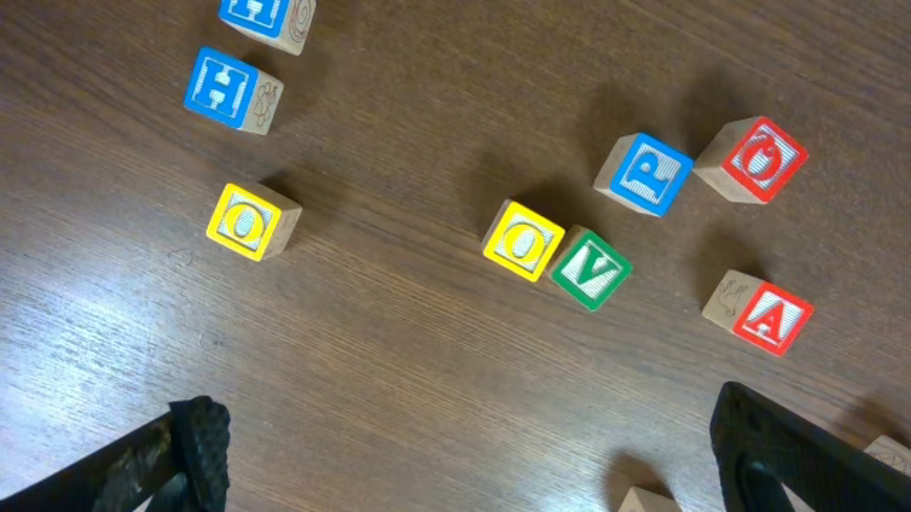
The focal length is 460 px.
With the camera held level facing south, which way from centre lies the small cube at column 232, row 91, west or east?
East.
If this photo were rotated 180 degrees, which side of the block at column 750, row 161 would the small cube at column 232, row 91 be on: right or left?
Right.
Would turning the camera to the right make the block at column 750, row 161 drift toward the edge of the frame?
No.
